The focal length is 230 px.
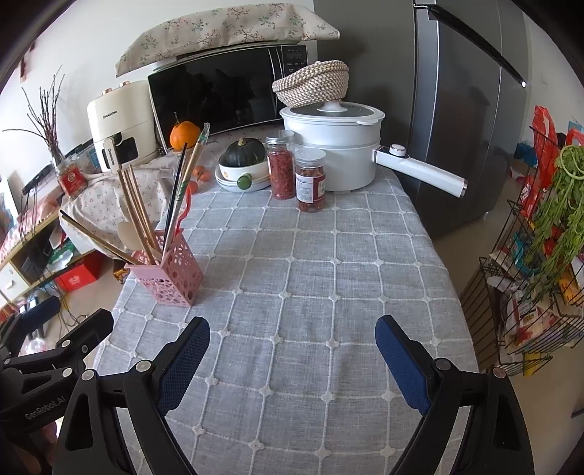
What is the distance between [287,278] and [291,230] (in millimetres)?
110

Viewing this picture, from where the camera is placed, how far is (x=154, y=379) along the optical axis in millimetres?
61

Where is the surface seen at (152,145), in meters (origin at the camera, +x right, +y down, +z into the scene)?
(-0.455, -0.359, 0.556)

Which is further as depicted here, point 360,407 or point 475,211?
point 475,211

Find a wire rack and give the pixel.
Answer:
(529,274)

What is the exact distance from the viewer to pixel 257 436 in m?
0.190

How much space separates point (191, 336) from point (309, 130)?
0.413 metres

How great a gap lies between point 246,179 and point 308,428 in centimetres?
44.0

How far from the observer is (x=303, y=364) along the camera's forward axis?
0.252 metres

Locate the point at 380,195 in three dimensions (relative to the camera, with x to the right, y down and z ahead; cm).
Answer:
(20.0, -14.1, 47.6)

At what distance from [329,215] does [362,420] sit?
0.363 m

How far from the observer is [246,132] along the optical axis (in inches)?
23.73

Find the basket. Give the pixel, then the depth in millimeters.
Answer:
(172, 272), 272 millimeters

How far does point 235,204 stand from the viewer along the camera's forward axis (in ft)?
1.603

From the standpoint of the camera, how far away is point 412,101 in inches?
16.14

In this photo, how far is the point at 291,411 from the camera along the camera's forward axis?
8.31 inches

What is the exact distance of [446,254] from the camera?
0.735m

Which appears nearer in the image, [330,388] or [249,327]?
[330,388]
